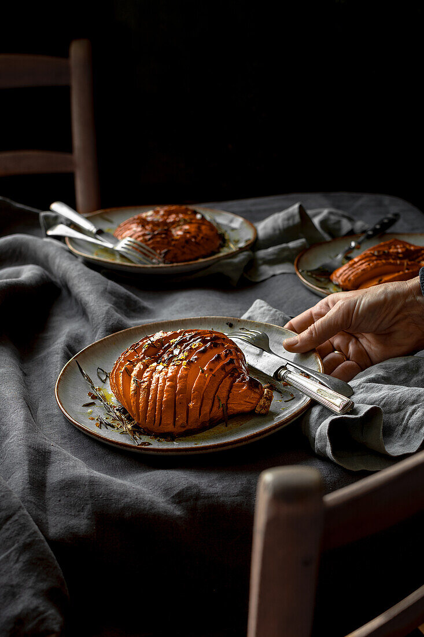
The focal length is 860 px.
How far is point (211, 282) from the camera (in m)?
1.28
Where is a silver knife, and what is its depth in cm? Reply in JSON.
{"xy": [295, 379], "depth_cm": 87.9}
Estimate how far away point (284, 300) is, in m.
1.20
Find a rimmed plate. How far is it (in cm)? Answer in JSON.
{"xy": [198, 440], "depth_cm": 82.8}
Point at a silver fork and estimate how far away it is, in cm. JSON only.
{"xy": [265, 345], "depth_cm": 97.0}
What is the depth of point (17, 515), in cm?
75.2
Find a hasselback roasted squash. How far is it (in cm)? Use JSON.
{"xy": [185, 381], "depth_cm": 83.6}
